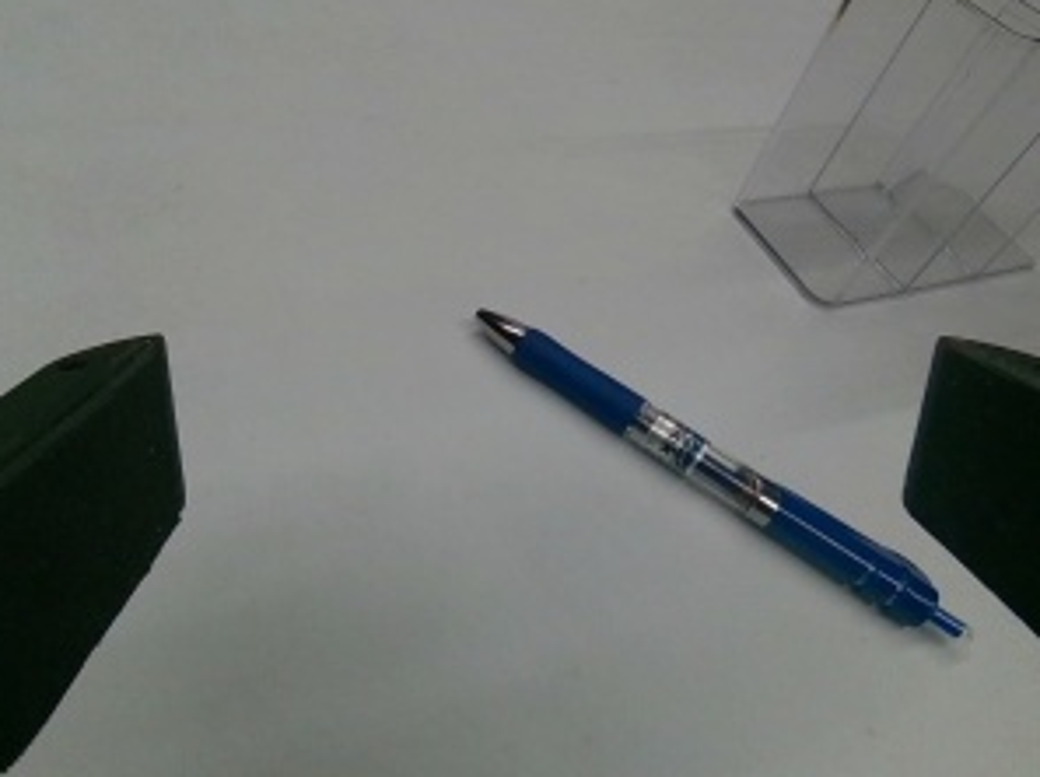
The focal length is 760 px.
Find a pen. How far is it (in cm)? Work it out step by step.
Position in the image: (856, 561)
Edge pixels: (481, 308), (963, 633)
Span in the image = sqrt((963 - 481)**2 + (633 - 308)**2) = 581 px
Physical span ~ 15.1 cm
Depth = focal length * physical span / span in the image = 760 * 15.1 / 581 = 19.8 cm
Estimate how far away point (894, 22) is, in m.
0.225
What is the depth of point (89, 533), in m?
0.073
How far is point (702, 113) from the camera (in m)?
0.341
